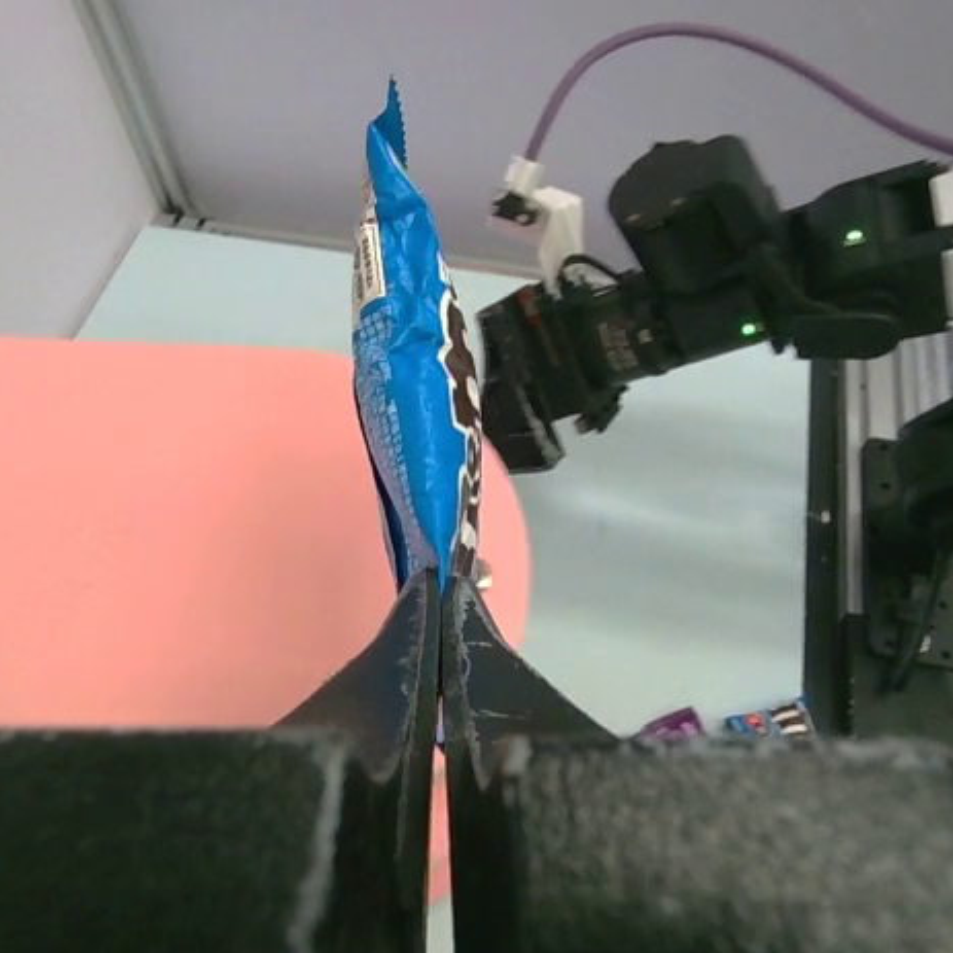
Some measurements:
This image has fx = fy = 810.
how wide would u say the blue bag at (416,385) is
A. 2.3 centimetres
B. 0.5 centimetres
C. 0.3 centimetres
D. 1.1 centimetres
A. 2.3 centimetres

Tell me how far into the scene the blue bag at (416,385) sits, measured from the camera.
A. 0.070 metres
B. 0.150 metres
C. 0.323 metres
B. 0.150 metres

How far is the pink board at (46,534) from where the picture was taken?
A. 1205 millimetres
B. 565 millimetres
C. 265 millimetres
C. 265 millimetres

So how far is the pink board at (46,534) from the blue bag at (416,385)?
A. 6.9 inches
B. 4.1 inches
A. 6.9 inches

